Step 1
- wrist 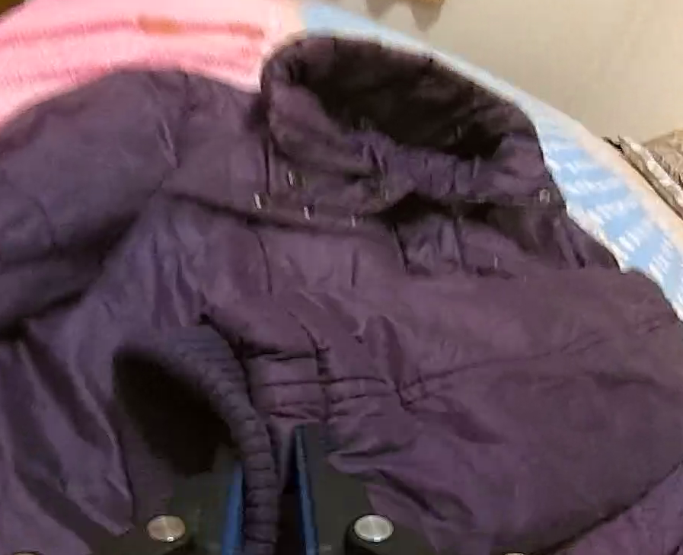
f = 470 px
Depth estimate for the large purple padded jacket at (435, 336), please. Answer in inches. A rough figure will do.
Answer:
6
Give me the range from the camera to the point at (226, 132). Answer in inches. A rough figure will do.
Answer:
10
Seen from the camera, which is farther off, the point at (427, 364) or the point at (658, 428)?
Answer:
point at (658, 428)
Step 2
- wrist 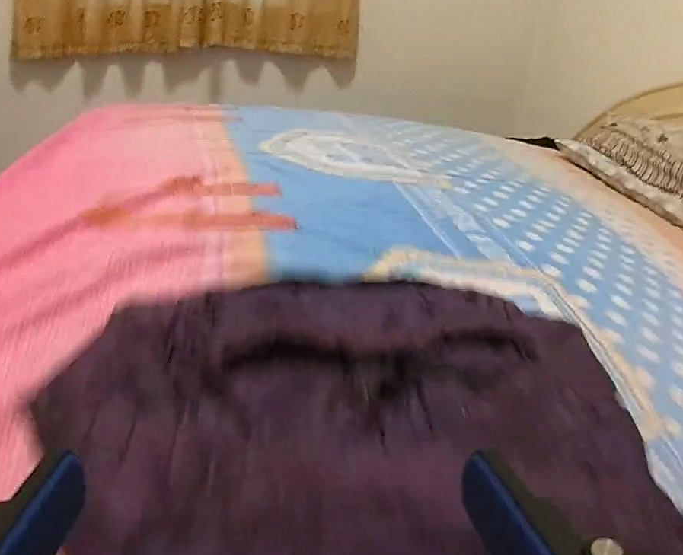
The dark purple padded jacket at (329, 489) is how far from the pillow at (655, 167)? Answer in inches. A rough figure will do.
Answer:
58
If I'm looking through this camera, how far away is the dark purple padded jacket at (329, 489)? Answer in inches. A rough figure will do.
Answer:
10
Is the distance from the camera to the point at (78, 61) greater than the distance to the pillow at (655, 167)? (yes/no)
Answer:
yes
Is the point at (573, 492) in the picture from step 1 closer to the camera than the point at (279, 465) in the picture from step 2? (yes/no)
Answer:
yes
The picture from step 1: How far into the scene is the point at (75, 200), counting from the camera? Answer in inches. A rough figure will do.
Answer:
6
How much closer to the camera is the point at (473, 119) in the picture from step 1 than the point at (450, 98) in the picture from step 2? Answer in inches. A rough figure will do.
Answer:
67
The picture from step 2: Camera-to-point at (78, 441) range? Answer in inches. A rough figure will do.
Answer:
9
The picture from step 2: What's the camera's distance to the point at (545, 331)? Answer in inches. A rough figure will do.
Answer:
16
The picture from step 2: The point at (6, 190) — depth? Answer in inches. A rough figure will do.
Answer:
21
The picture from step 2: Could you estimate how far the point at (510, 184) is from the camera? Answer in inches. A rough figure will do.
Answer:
37
